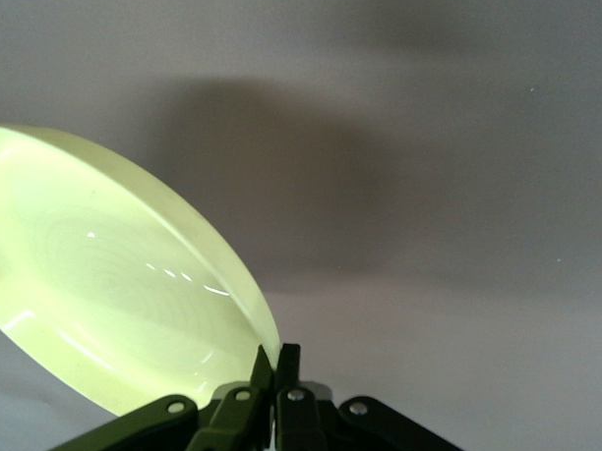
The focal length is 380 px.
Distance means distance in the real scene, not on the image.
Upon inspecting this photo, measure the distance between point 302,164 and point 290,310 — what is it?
0.504ft

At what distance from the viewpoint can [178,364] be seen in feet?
0.655

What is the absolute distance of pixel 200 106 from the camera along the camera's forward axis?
0.270 metres

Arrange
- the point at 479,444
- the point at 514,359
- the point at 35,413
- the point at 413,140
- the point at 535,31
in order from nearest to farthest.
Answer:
the point at 535,31
the point at 413,140
the point at 514,359
the point at 479,444
the point at 35,413

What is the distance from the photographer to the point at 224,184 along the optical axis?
0.302 m

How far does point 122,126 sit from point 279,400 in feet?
0.836

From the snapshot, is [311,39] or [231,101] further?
[231,101]

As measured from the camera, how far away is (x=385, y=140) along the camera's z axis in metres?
0.258

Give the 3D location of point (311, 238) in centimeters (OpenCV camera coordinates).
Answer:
(0.9, 1.1, 31.4)

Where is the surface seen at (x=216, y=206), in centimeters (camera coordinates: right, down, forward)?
(-6.9, -1.5, 31.6)

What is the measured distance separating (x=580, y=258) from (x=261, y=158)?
0.815 feet

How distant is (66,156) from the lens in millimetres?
115

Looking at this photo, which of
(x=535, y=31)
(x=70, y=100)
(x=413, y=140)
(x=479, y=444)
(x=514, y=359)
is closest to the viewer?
(x=535, y=31)

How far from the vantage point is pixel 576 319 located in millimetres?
307

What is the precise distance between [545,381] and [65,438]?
740 mm

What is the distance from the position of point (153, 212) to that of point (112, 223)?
0.052 m

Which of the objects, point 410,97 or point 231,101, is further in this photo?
point 231,101

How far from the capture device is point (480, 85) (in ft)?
0.745

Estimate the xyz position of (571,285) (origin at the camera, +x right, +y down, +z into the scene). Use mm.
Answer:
(211, 47, 291)

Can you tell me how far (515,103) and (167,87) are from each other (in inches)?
9.00

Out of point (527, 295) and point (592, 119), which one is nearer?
point (592, 119)

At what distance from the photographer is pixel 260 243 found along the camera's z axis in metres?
0.328

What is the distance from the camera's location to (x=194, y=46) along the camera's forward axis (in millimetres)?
248
